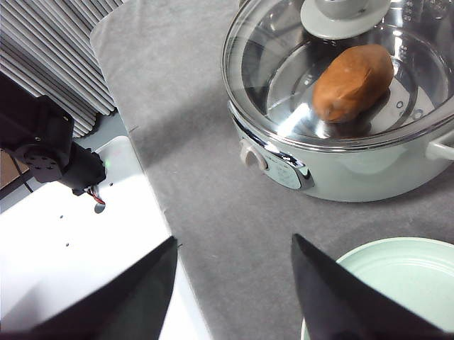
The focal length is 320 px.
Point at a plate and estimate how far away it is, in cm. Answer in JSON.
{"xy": [410, 269], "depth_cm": 30.9}
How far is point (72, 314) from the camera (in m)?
0.07
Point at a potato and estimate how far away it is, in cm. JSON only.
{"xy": [357, 78], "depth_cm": 30.5}
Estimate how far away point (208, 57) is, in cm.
53.5
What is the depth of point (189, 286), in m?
0.38
